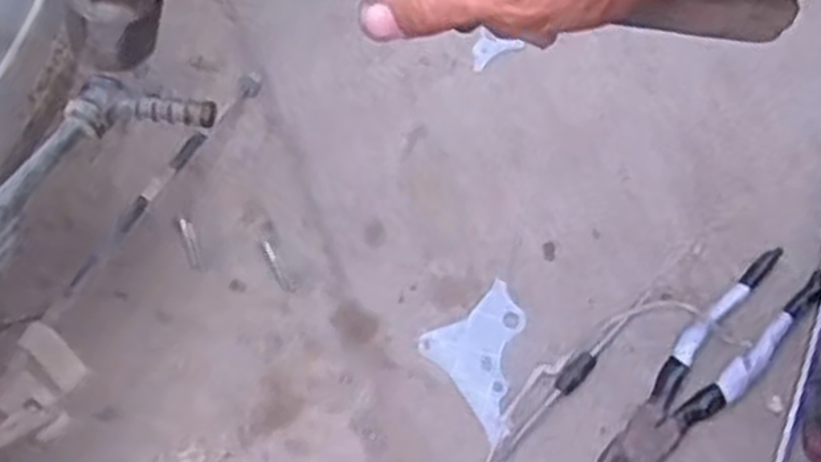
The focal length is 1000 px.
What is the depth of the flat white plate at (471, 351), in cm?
64.5
